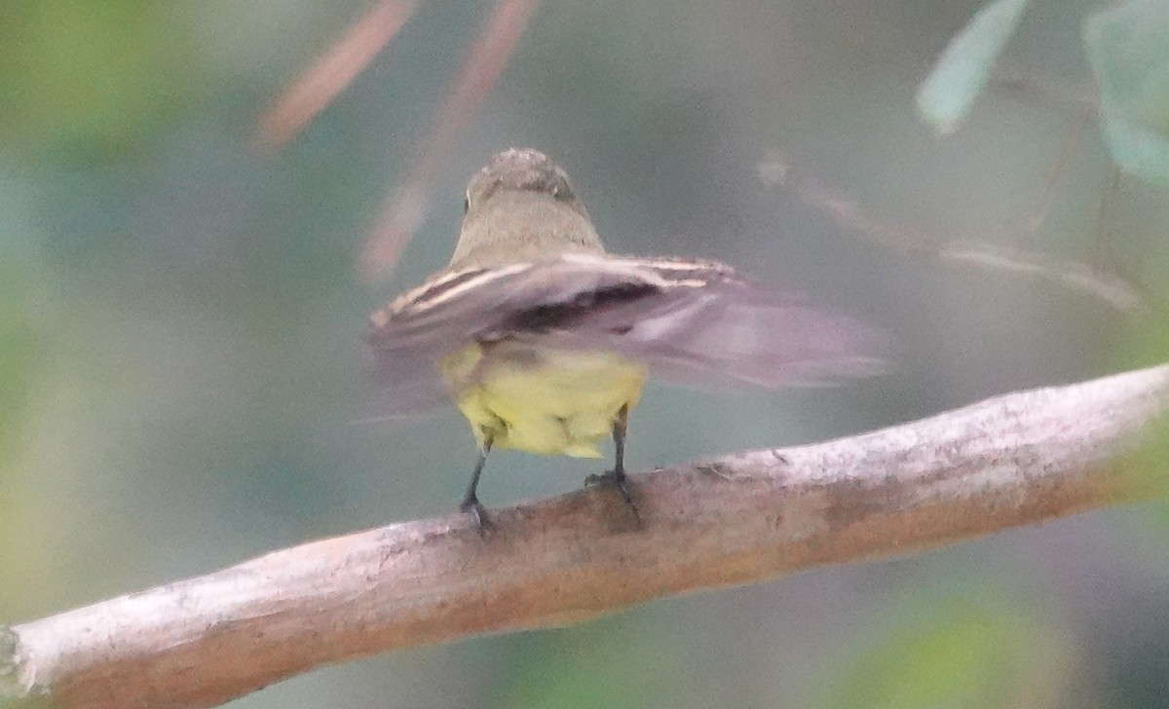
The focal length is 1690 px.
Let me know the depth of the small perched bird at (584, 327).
269 millimeters
